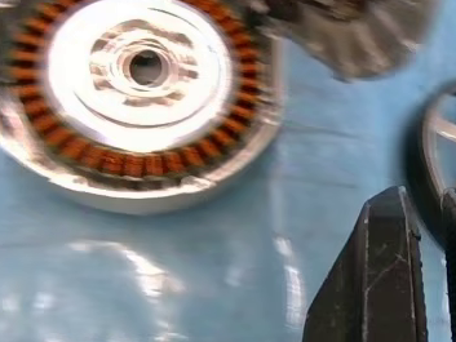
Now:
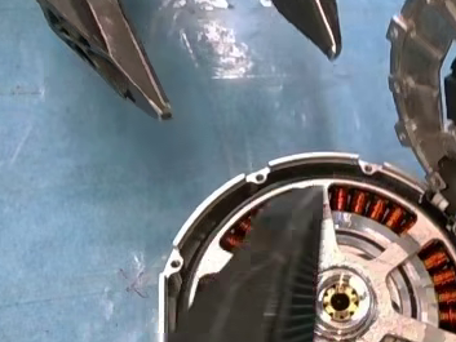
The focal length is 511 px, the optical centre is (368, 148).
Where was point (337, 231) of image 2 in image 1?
[159, 10]
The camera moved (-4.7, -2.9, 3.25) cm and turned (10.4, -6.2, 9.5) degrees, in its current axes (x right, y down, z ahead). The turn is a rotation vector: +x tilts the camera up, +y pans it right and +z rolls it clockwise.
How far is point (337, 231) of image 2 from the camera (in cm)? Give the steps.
Same point in image 1: (159, 10)
Lens distortion: small
With the camera's turn undone = (159, 10) rotated by (-10.4, 6.2, -9.5) degrees = (214, 138)
Shift in x = 214 - 337 = -123 px
Pixels from centre = 214 - 368 = -154 px
Depth = (focal length × move right - pixels from centre × move ahead) / shift = (511 × (-4.7) - (-154) × 3.25) / (-123) = (-2401.7 - (-500.5)) / (-123) = -1901.2 / (-123) = 15.5 cm
